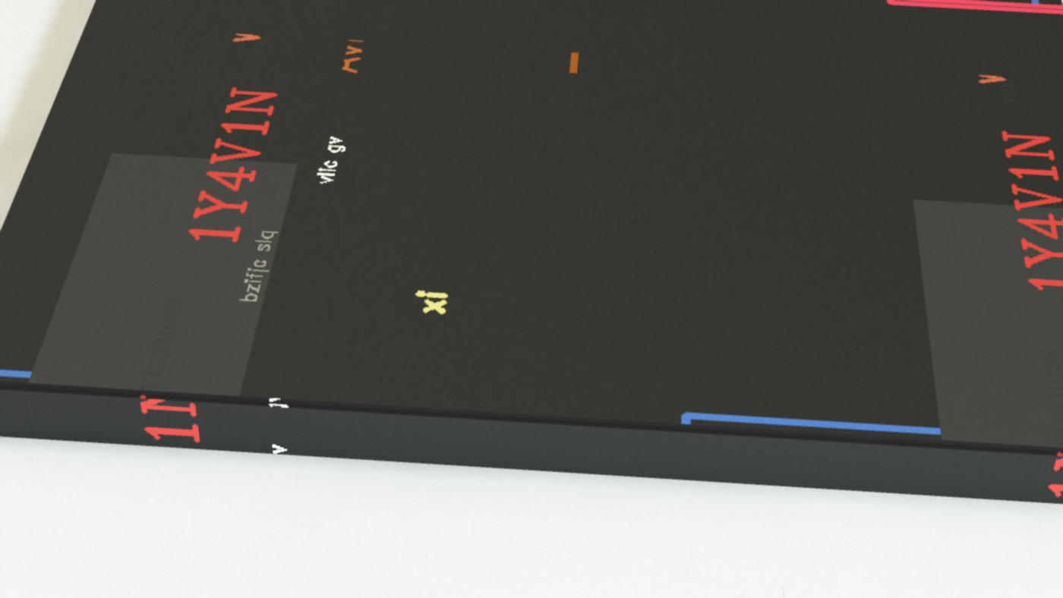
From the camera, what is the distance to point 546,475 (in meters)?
0.339

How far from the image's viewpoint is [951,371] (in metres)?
0.342

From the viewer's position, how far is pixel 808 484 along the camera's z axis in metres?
0.338

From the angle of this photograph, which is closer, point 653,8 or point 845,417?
point 845,417

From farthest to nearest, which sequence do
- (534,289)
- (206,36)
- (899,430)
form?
(206,36) → (534,289) → (899,430)

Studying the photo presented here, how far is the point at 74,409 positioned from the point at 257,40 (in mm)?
105

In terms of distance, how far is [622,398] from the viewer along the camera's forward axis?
13.21 inches

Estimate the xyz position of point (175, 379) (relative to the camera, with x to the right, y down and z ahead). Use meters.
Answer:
(-0.060, 0.014, 0.337)

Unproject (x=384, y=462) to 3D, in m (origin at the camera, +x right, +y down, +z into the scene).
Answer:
(-0.025, 0.028, 0.341)

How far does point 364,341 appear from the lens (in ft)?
1.131

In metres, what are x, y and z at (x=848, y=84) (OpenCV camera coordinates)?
(0.064, -0.044, 0.404)

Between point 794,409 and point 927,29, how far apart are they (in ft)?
0.393

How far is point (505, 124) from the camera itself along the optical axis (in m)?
0.392

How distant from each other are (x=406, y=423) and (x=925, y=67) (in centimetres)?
14.3

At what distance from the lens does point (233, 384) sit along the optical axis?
13.24 inches

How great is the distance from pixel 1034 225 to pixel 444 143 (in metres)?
0.113

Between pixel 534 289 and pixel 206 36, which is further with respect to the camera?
pixel 206 36

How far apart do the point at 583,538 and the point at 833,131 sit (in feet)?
0.357

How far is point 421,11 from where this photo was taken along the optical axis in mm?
421

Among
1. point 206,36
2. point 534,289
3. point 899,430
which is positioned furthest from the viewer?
point 206,36

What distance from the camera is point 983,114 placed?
0.397 metres

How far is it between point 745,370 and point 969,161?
0.077 metres
